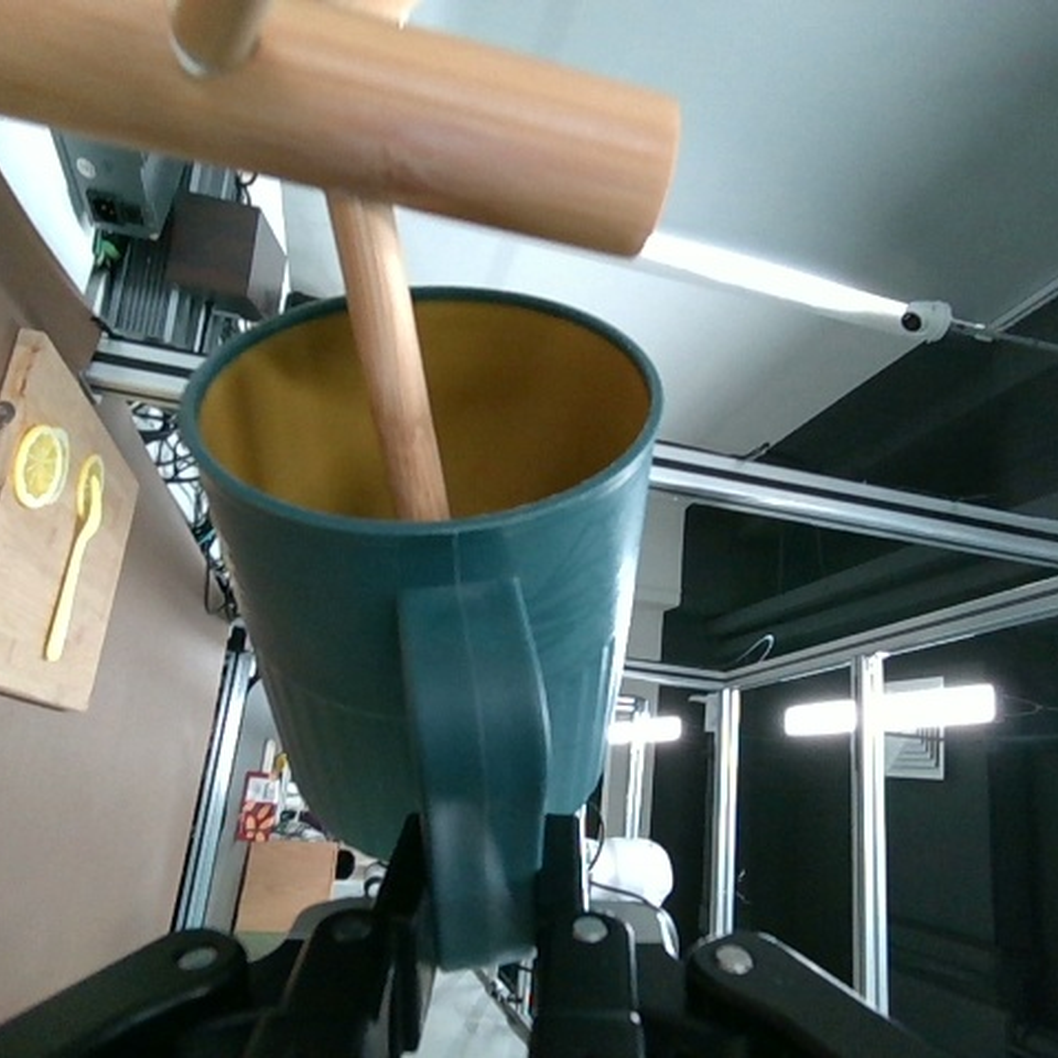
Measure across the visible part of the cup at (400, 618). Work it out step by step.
Real size ≈ 6.4 cm
Endpoints: (239, 595), (623, 651)
Size in pixels = √((623 - 239)² + (651 - 595)²) = 388 px
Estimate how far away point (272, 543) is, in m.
0.119
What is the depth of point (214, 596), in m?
1.574
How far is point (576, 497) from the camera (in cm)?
12.0
